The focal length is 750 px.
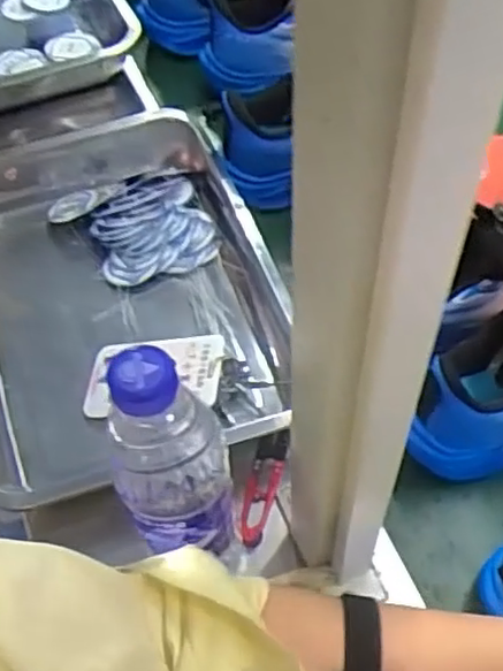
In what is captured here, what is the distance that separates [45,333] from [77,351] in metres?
0.040

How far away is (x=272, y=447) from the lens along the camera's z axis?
560mm

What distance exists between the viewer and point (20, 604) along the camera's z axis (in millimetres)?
313

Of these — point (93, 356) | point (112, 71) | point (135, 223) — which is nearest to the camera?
point (93, 356)

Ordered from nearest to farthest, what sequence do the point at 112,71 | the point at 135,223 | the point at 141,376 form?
1. the point at 141,376
2. the point at 135,223
3. the point at 112,71

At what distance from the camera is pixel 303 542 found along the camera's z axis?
511mm

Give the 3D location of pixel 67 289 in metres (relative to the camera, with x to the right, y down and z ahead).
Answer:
(-0.160, -0.037, 0.680)

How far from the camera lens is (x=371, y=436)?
1.248ft

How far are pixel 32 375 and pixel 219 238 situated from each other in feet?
0.647

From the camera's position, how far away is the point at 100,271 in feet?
2.243

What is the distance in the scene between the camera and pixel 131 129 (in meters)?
0.736

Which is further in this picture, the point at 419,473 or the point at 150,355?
the point at 419,473

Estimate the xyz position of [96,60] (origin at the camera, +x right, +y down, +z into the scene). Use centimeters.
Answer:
(-15.5, -27.2, 82.3)

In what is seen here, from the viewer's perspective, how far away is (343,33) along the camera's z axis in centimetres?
40.3

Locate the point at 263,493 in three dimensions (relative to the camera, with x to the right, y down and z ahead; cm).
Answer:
(0.8, 11.7, 54.5)

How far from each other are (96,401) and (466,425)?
283 mm

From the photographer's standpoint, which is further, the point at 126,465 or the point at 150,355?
the point at 126,465

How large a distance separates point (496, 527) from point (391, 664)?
21.7 cm

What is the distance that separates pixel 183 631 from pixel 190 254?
1.270 feet

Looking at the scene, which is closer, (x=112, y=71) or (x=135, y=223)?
(x=135, y=223)

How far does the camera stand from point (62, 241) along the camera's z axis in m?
0.712

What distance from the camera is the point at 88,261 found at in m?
0.691

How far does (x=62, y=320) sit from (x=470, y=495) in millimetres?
368
